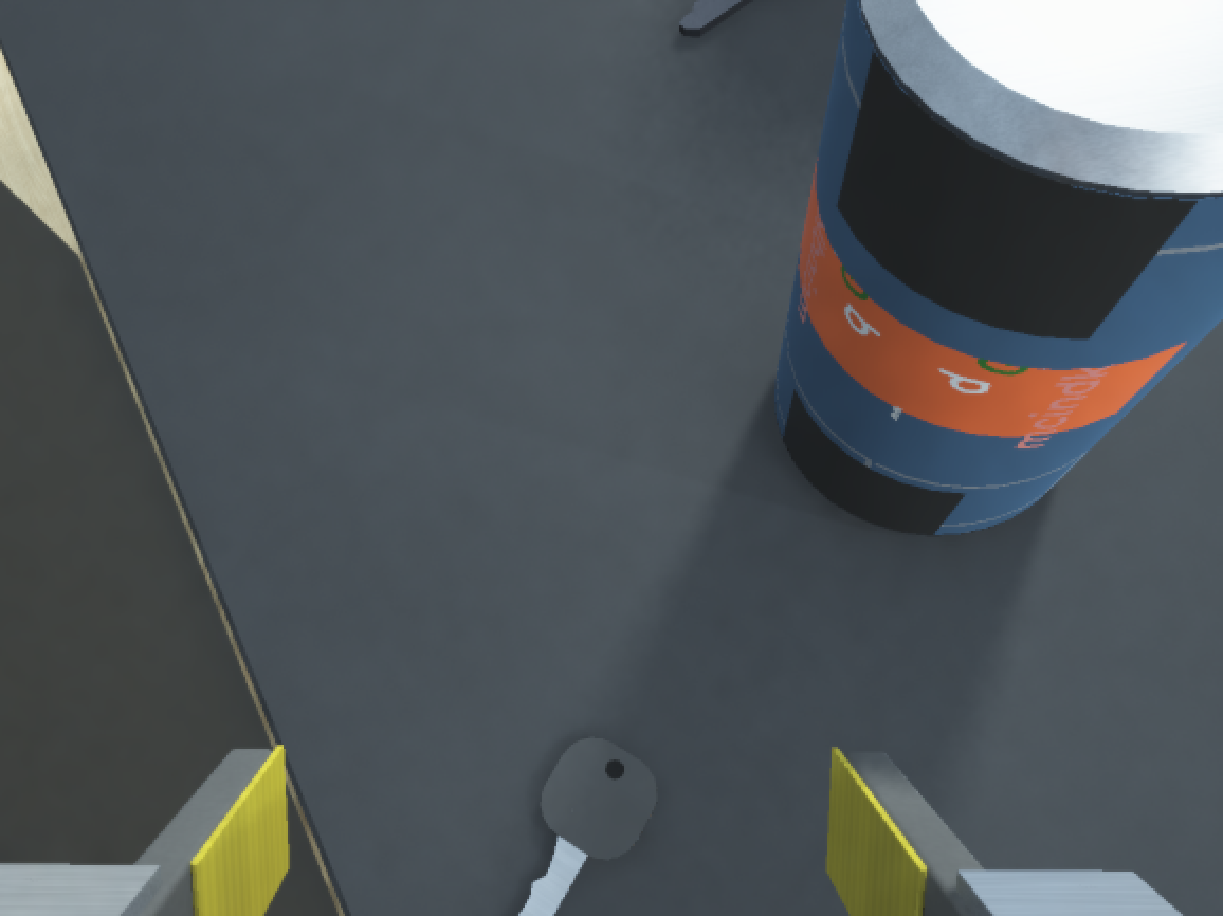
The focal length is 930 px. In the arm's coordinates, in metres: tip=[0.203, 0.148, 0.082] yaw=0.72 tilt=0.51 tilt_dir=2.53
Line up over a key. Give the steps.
Key: at (582, 828)
Spot straight below the gripper: (607, 822)
Error right in the picture ≈ -0.006 m
Error up in the picture ≈ -0.002 m
Picture right, in the arm's axes = (cos(yaw), sin(yaw)) = (cos(0.72), sin(0.72)) = (0.752, 0.659)
Picture up, in the arm's axes = (-sin(yaw), cos(yaw)) = (-0.659, 0.752)
Move = error right * picture right + error up * picture up = -0.006 * (0.752, 0.659) + (-0.002) * (-0.659, 0.752) = (-0.003, -0.005) m
Goal = tip + move = (0.203, 0.148) + (-0.003, -0.005) = (0.200, 0.143) m
Distance to move = sqrt((-0.003)^2 + (-0.005)^2) = 0.006 m
Lined up already (within 0.02 m)? 0.006 < 0.02, so yes
